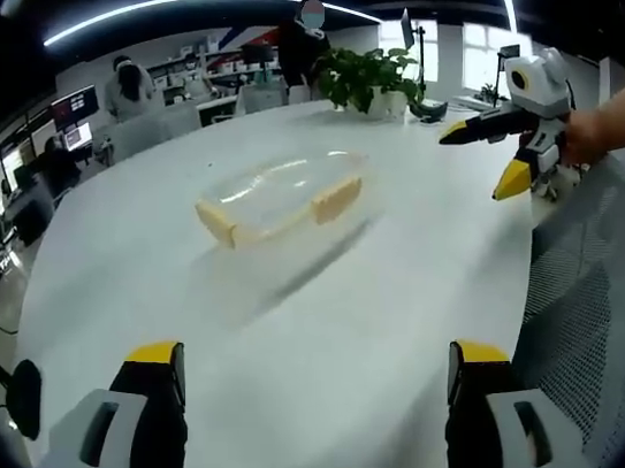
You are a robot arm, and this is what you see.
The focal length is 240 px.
For the spot at pixel 370,394 versus the spot at pixel 387,204, closer to the camera is the spot at pixel 370,394.
The distance from the camera to the spot at pixel 304,204 is 19 cm.
Of the spot at pixel 269,319 and the spot at pixel 227,147, the one nearer the lens is the spot at pixel 269,319.
Relative to the camera, the spot at pixel 442,367 sits at a depth of 14 cm.
The distance from the camera to the spot at pixel 307,110 is 101 cm.
Straight-line distance, the spot at pixel 269,319 to the spot at pixel 370,394: 10 cm.
From the spot at pixel 227,147 to the spot at pixel 442,367 it is 66 cm.
